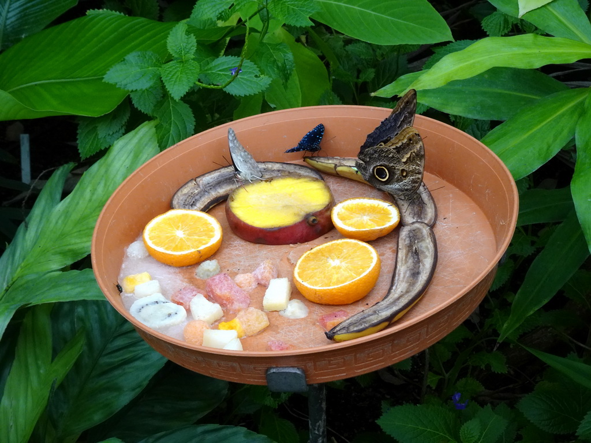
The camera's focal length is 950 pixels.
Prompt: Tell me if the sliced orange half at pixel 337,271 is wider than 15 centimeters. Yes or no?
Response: No.

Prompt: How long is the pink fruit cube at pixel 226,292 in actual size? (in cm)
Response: 4.0 centimeters.

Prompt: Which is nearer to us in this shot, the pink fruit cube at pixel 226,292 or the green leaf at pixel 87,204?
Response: The pink fruit cube.

